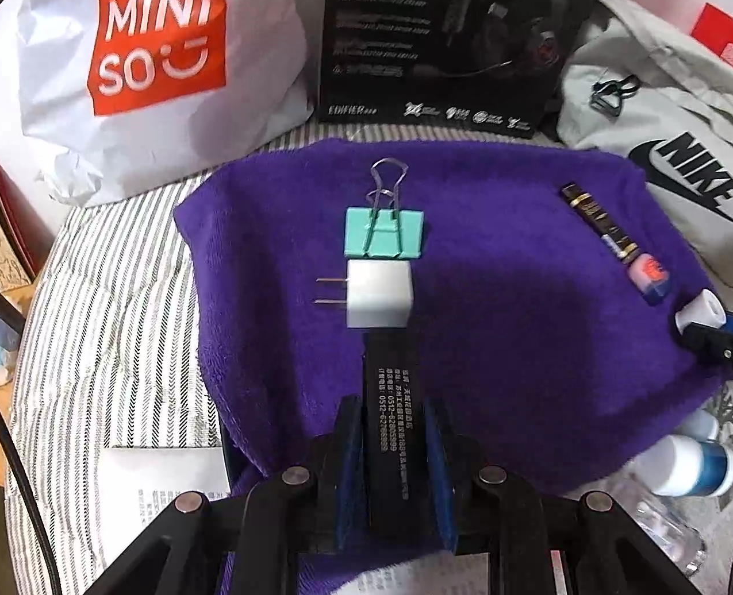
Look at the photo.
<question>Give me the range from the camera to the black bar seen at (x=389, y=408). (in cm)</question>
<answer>11.5</answer>
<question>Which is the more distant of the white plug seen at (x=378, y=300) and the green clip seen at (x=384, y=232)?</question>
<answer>green clip</answer>
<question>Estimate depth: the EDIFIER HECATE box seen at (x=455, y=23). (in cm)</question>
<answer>20.4</answer>
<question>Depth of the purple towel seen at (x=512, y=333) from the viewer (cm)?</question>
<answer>17.8</answer>
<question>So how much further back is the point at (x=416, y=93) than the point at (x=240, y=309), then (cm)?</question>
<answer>11.2</answer>
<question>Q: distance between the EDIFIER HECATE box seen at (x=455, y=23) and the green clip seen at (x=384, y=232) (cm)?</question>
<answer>18.4</answer>
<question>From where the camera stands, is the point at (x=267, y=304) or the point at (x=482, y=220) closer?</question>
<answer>point at (x=267, y=304)</answer>
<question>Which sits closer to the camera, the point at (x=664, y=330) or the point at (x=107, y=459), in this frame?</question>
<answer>point at (x=107, y=459)</answer>
